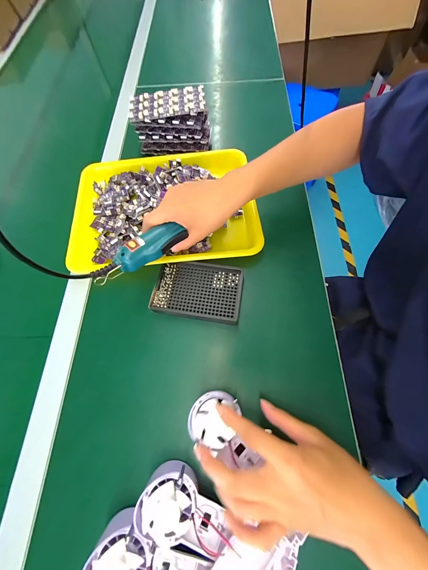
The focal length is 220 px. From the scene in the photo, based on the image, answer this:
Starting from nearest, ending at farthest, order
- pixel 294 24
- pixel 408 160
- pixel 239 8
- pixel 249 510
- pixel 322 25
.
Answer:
pixel 249 510 < pixel 408 160 < pixel 239 8 < pixel 294 24 < pixel 322 25

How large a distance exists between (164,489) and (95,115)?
1.774 meters

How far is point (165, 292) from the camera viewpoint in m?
0.356

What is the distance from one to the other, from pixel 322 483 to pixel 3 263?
120.3 centimetres

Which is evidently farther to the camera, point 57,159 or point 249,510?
point 57,159

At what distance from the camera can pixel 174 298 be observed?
1.157 feet

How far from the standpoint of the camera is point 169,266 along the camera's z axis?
1.220 feet

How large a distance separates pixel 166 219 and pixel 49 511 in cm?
38.7

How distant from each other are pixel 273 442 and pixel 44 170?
1.836 meters

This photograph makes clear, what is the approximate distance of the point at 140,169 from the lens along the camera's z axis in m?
0.442

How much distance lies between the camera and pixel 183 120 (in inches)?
16.76

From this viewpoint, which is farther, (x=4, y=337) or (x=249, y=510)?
(x=4, y=337)

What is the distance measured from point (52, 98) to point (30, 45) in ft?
0.828

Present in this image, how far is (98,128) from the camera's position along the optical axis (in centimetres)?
137.9

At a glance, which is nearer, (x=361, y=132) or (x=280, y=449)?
(x=280, y=449)

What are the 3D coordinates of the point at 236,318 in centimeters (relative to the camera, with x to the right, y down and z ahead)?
(3.4, 5.2, 33.4)

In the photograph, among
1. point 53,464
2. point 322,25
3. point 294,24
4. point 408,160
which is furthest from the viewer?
point 322,25

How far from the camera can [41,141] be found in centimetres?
124.7

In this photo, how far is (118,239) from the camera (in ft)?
1.257

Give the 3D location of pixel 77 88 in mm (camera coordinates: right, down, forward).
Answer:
(-710, -1022, 1138)

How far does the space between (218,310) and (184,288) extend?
6.7cm

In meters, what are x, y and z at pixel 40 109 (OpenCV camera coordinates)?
(-0.877, -0.890, 1.111)

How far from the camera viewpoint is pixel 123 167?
1.491 feet
